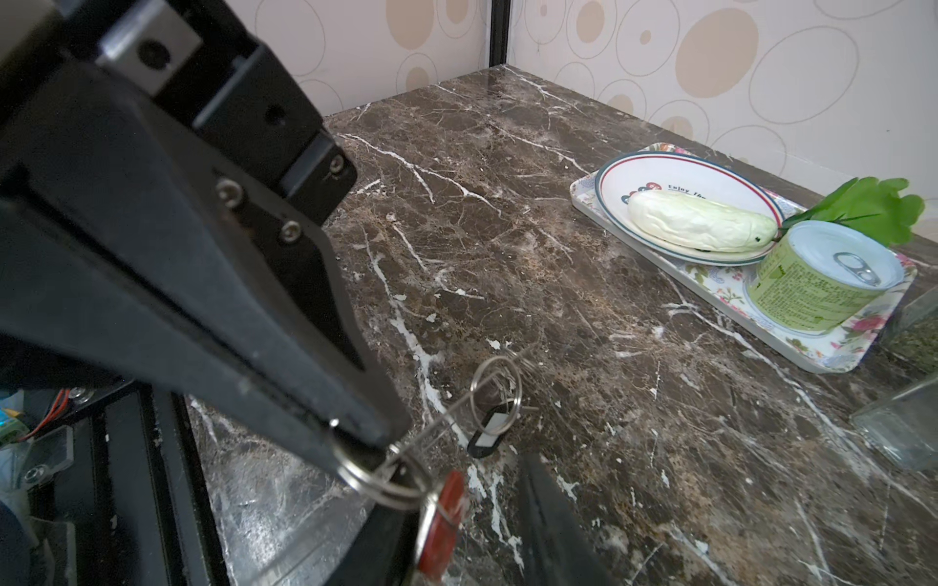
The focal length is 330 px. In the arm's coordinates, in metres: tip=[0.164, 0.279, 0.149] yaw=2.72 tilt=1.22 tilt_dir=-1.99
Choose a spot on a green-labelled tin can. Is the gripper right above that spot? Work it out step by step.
Green-labelled tin can: pixel (828, 269)
Where the gripper would land: (465, 549)
Offset right in the picture ~ 0.285 m
Offset up in the picture ~ 0.158 m
Picture right, in the arm's axes = (cos(yaw), sin(yaw)) = (cos(2.72), sin(2.72)) = (-0.912, 0.409)
Picture up, in the arm's axes = (-sin(yaw), cos(yaw)) = (-0.409, -0.912)
Move = offset right * picture right + offset up * picture up = 0.285 * (-0.912, 0.409) + 0.158 * (-0.409, -0.912) = (-0.325, -0.028) m
New position = tip + move = (0.164, 0.279) + (-0.325, -0.028) = (-0.161, 0.251) m
Length of the move = sqrt((-0.325)**2 + (-0.028)**2) = 0.326 m
Lined up (within 0.02 m)? 0.326 >= 0.02, so no
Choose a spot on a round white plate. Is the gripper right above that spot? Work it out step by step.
Round white plate: pixel (636, 172)
Where the gripper would land: (465, 549)
Offset right in the picture ~ 0.223 m
Offset up in the picture ~ 0.368 m
Picture right, in the arm's axes = (cos(yaw), sin(yaw)) = (cos(2.72), sin(2.72)) = (-0.912, 0.409)
Picture up, in the arm's axes = (-sin(yaw), cos(yaw)) = (-0.409, -0.912)
Move = offset right * picture right + offset up * picture up = 0.223 * (-0.912, 0.409) + 0.368 * (-0.409, -0.912) = (-0.354, -0.244) m
New position = tip + move = (0.164, 0.279) + (-0.354, -0.244) = (-0.190, 0.035) m
Length of the move = sqrt((-0.354)**2 + (-0.244)**2) = 0.430 m
Lined up (within 0.02 m)? 0.430 >= 0.02, so no
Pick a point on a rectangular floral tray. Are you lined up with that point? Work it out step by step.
Rectangular floral tray: pixel (828, 352)
Where the gripper would land: (465, 549)
Offset right in the picture ~ 0.312 m
Offset up in the picture ~ 0.126 m
Picture right, in the arm's axes = (cos(yaw), sin(yaw)) = (cos(2.72), sin(2.72)) = (-0.912, 0.409)
Picture up, in the arm's axes = (-sin(yaw), cos(yaw)) = (-0.409, -0.912)
Move = offset right * picture right + offset up * picture up = 0.312 * (-0.912, 0.409) + 0.126 * (-0.409, -0.912) = (-0.336, 0.013) m
New position = tip + move = (0.164, 0.279) + (-0.336, 0.013) = (-0.172, 0.292) m
Length of the move = sqrt((-0.336)**2 + 0.013**2) = 0.336 m
Lined up (within 0.02 m)? 0.336 >= 0.02, so no
